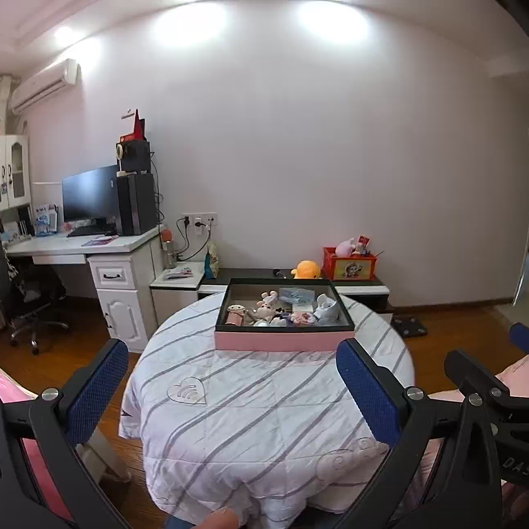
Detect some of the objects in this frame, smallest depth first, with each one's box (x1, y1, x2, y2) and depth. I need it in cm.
1. small plush toy: [291, 312, 317, 326]; 52.7 cm
2. small plush toy: [314, 294, 339, 325]; 53.7 cm
3. small plush toy: [225, 305, 246, 326]; 53.8 cm
4. small plush toy: [258, 291, 278, 306]; 58.1 cm
5. pink and black box: [214, 278, 354, 352]; 69.1 cm
6. white desk: [6, 227, 163, 352]; 128.1 cm
7. black computer tower: [116, 171, 159, 236]; 139.8 cm
8. small plush toy: [291, 260, 321, 279]; 143.3 cm
9. computer monitor: [62, 165, 118, 233]; 155.4 cm

